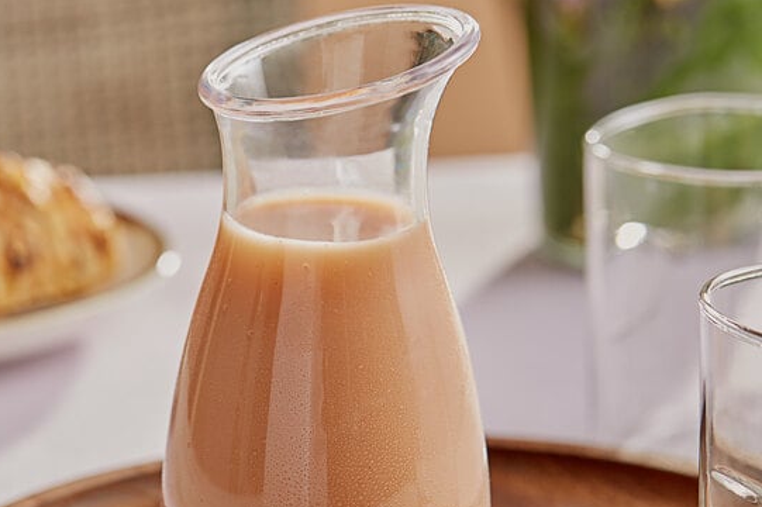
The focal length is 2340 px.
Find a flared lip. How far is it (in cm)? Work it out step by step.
Position in the image: (337, 97)
Edge pixels: (199, 95), (478, 33)
Span in pixels = sqrt((478 - 199)^2 + (95 - 33)^2) = 286 px
Real span ≈ 7.0 cm
Depth = focal length * real span / span in pixels = 2340 * 7.0 / 286 = 57.3 cm
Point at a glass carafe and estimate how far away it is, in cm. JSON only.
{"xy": [327, 383], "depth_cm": 58.3}
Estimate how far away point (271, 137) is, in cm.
58.9
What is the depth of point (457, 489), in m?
0.602
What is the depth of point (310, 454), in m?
0.583
